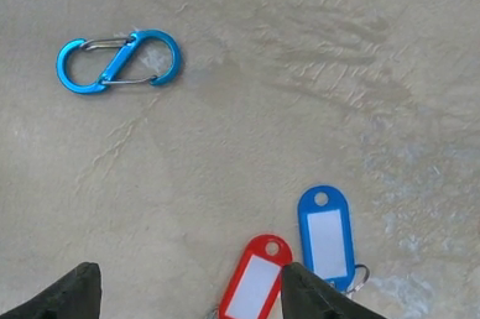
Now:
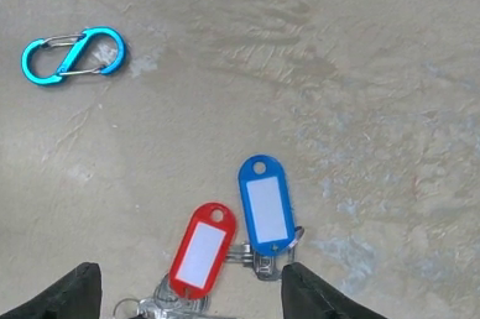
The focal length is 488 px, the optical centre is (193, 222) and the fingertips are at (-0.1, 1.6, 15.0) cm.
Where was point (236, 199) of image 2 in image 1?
[294, 232]
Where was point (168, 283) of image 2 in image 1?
out of view
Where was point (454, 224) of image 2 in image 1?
out of view
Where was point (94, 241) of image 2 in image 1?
[134, 271]
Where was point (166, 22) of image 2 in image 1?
[227, 29]
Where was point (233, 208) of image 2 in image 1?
[290, 241]
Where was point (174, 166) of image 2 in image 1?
[227, 193]
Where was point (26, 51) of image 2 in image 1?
[63, 52]
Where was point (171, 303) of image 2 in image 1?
out of view
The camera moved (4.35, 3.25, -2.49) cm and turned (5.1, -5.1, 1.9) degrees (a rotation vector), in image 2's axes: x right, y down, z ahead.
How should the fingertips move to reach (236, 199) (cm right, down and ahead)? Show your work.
Match in image 1: (294, 232)
Lens distortion: small
Corrected for the turn = (294, 232) rotated by (-5.1, 5.1, -1.9) degrees = (342, 272)
Parallax in x = 342 - 236 = 106 px
Pixels from centre = 342 - 193 = 149 px
Depth = (focal length · move right - pixels from centre · move ahead) / parallax = (488 · 4.35 - 149 · (-2.49)) / 106 = (2122.8 - (-371.01)) / 106 = 2493.81 / 106 = 23.5 cm
Right of the camera = (x - centre x) · depth / focal length = (236 - 193) · 23.5 / 488 = 2.1 cm
Down from the camera = (y - centre y) · depth / focal length = (199 - 222) · 23.5 / 488 = -1.1 cm
Offset = (right, down, depth) - fingertips = (2.1, -1.1, 23.5) - (-0.1, 1.6, 15.0) = (2.2, -2.7, 8.5) cm
Would the fingertips close on that exact spot? no
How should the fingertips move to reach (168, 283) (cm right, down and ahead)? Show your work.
Match in image 1: out of view, so can't triangulate
Depth ≈ 24.0 cm
Right of the camera = (x - centre x) · depth / focal length = (168 - 193) · 24.0 / 488 = -1.2 cm
Down from the camera = (y - centre y) · depth / focal length = (283 - 222) · 24.0 / 488 = 3.0 cm
Offset = (right, down, depth) - fingertips = (-1.2, 3.0, 24.0) - (-0.1, 1.6, 15.0) = (-1.1, 1.4, 9.0) cm
Would the fingertips close on that exact spot? no
